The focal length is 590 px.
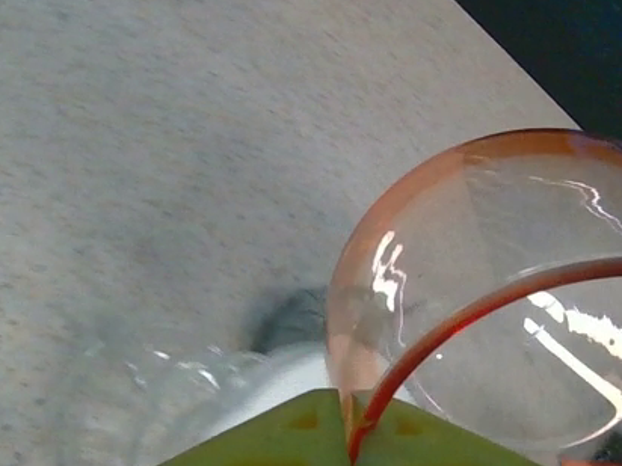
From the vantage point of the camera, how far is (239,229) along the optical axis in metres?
0.397

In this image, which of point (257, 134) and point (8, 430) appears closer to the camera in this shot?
point (8, 430)

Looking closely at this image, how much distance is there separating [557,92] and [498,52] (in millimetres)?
94

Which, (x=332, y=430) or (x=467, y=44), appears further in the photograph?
(x=467, y=44)

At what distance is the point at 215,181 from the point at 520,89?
372mm

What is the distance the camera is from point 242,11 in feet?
1.359

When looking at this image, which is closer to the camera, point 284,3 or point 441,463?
point 441,463

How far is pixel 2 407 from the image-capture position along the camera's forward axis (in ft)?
1.017

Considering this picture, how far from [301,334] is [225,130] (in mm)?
151

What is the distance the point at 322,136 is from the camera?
44.5 cm

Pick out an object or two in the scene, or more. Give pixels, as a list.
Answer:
- orange dripper (511, 288)

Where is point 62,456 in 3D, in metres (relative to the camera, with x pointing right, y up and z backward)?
(-0.132, -0.119, -0.324)

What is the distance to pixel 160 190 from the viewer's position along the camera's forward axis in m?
0.369

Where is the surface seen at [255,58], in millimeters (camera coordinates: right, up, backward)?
(-39, 125, -417)

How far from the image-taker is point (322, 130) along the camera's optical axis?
0.445 metres

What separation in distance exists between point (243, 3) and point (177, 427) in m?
0.287

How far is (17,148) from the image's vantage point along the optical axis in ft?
1.065

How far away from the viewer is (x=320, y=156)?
1.450 feet
